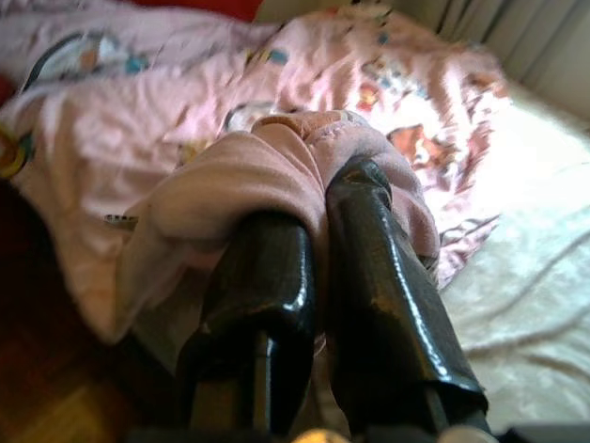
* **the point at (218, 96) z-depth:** 688mm.
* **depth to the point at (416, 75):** 1075mm.
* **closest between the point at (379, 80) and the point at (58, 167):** The point at (58, 167).
